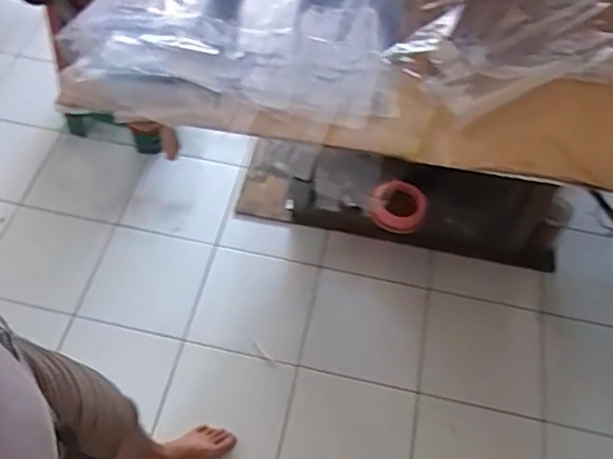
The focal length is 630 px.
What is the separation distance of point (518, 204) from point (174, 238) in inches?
38.34

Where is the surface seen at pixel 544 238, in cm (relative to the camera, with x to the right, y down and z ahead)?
(65.8, 2.4, 177.9)

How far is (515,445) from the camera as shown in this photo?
60.92 inches

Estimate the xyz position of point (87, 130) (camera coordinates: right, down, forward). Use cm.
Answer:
(-72.0, -32.6, 202.7)

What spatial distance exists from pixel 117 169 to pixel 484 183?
1.127 meters

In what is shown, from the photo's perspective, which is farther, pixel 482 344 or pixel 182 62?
pixel 482 344

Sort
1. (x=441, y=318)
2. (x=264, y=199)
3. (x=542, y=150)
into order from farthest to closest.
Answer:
(x=264, y=199) → (x=441, y=318) → (x=542, y=150)

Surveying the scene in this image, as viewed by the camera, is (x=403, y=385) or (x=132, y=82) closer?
(x=132, y=82)

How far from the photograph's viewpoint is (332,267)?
1.797 m

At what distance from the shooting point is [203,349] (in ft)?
5.331

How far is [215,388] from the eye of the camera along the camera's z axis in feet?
5.153

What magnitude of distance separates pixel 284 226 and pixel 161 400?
612 millimetres

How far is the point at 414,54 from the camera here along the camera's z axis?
2.912 feet

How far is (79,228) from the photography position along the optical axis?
6.152ft

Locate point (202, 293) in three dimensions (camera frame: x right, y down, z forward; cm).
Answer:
(-30.2, 18.6, 180.4)

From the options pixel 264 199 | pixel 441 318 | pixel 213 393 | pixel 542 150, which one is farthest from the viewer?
pixel 264 199

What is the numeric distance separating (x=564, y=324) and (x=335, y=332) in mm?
623

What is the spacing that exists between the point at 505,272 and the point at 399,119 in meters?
1.091

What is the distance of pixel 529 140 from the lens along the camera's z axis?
0.824 meters

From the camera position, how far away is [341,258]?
5.923 feet

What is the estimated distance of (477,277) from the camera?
1.810 meters

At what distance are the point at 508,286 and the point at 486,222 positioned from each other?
0.189m

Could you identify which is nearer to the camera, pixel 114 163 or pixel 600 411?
pixel 600 411
